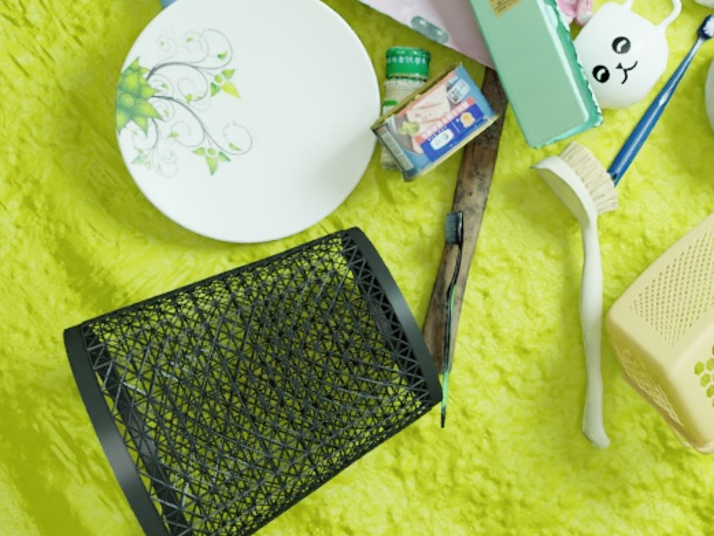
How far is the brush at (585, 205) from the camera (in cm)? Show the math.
Edge pixels: (554, 156), (606, 447)
Actual span parallel to the image plane ≈ 26.2 cm
Span in pixels = sqrt((606 - 554)^2 + (447 - 156)^2) = 296 px
Focal length ≈ 1260 px
Distance from the camera = focal length * actual span / span in pixels = 1260 * 26.2 / 296 = 111.5 cm
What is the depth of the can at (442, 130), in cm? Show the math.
Edge pixels: (388, 155), (481, 91)
Actual span parallel to the image plane ≈ 9.8 cm
Span in pixels = sqrt((481 - 388)^2 + (155 - 91)^2) = 113 px
Distance from the camera = focal length * actual span / span in pixels = 1260 * 9.8 / 113 = 109.3 cm
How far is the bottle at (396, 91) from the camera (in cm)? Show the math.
Edge pixels: (408, 47), (398, 170)
Actual span parallel to the image plane ≈ 11.0 cm
Span in pixels = sqrt((408 - 398)^2 + (170 - 47)^2) = 123 px
Distance from the camera = focal length * actual span / span in pixels = 1260 * 11.0 / 123 = 112.7 cm
